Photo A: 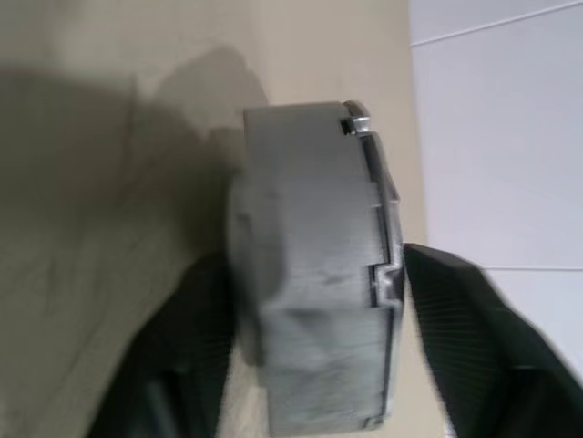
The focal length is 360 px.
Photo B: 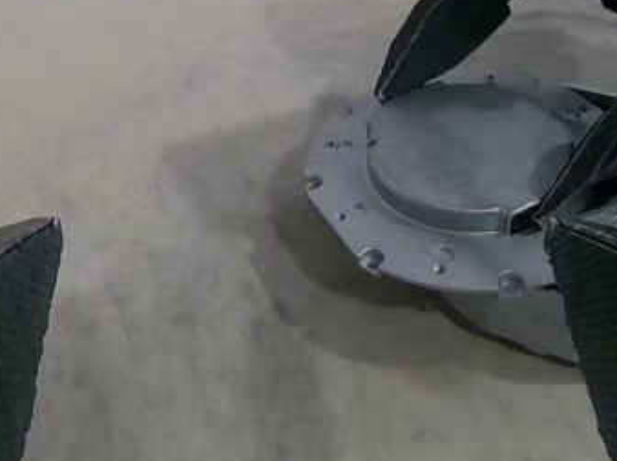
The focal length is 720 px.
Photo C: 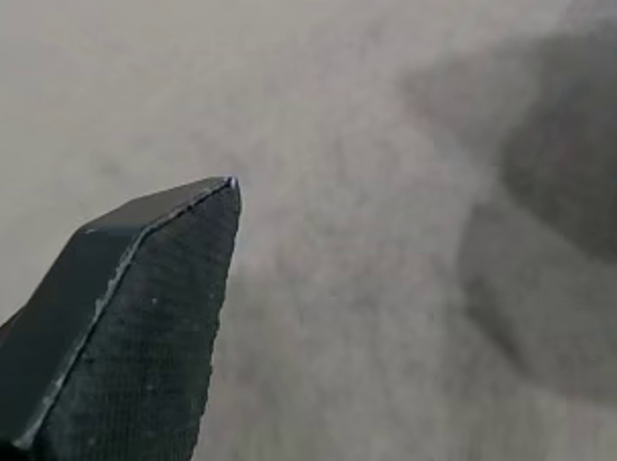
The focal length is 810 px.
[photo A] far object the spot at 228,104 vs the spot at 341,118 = the spot at 228,104
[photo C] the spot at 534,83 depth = 243 mm
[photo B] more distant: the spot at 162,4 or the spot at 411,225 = the spot at 162,4
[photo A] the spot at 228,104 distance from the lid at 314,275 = 82 mm
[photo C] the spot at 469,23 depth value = 269 mm
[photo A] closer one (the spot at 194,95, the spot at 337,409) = the spot at 337,409
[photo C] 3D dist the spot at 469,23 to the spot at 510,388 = 141 mm
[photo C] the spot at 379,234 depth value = 216 mm
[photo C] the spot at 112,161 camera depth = 253 mm
